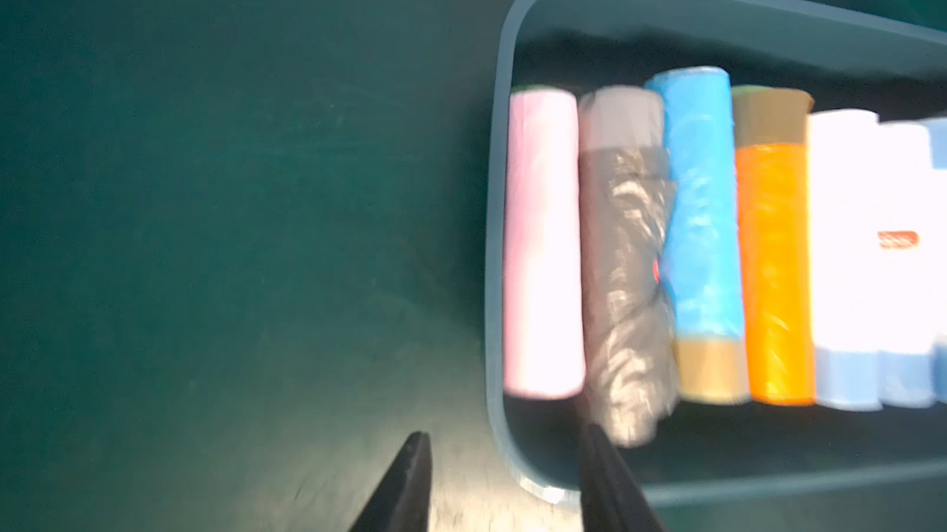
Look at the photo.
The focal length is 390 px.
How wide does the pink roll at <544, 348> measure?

Somewhere near 3.5 cm.

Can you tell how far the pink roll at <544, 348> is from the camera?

The pink roll at <544, 348> sits about 17.2 cm away.

